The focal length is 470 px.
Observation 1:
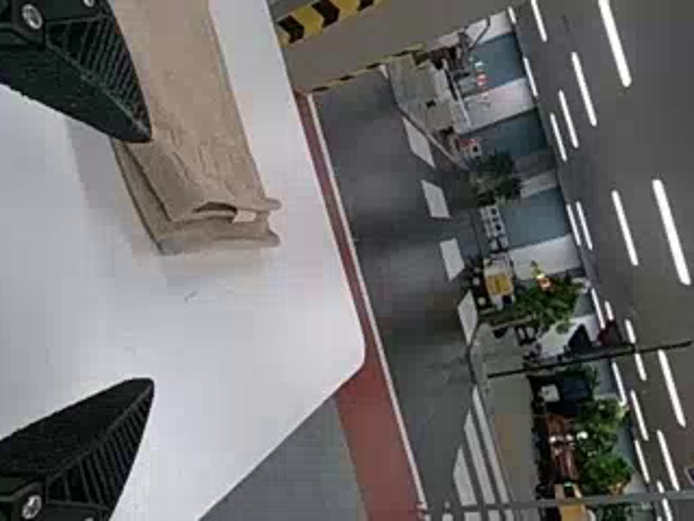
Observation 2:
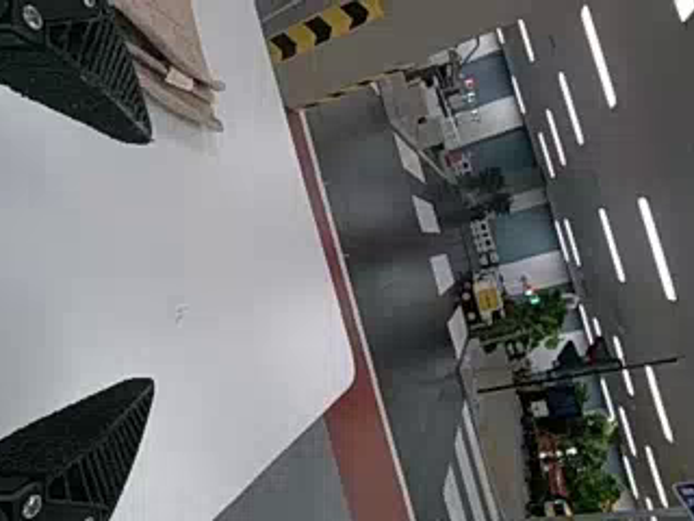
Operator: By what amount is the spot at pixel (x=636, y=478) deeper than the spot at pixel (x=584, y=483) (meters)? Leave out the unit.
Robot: 1.88
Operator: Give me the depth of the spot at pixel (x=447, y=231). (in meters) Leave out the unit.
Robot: 9.68
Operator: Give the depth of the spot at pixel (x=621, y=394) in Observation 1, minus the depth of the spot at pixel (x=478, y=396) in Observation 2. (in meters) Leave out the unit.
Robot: 5.55
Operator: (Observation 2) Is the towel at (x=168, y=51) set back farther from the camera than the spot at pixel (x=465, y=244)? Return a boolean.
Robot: False
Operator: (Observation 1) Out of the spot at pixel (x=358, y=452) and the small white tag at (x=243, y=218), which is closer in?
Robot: small white tag at (x=243, y=218)
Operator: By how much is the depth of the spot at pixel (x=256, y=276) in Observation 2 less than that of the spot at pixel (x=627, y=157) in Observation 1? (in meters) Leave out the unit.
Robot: 6.22
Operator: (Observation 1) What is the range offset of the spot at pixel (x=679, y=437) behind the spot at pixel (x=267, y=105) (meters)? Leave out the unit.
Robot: 7.48
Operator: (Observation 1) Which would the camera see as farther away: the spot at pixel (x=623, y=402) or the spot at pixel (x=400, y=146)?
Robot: spot at pixel (x=623, y=402)
